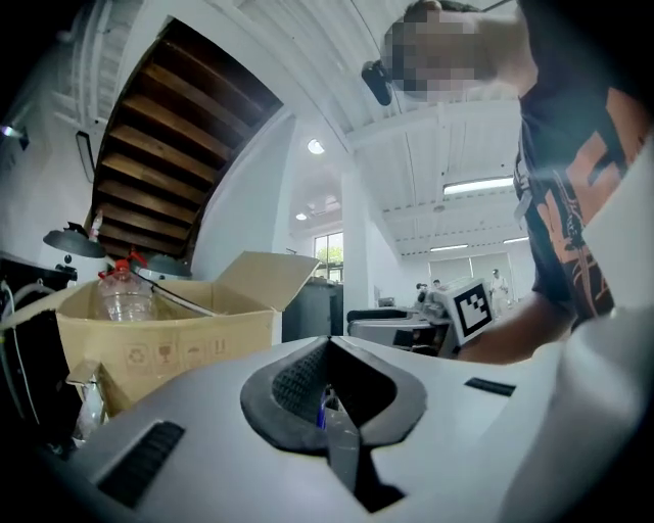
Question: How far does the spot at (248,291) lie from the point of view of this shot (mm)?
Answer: 577mm.

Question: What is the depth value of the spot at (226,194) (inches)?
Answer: I'd say 58.6in.

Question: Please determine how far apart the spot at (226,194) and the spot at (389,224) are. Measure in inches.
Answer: Approximately 133.5in.

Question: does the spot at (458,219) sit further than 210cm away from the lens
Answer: yes

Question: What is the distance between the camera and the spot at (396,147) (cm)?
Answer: About 162.7cm from the camera.

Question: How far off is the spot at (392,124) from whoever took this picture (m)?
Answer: I'd say 1.199m.

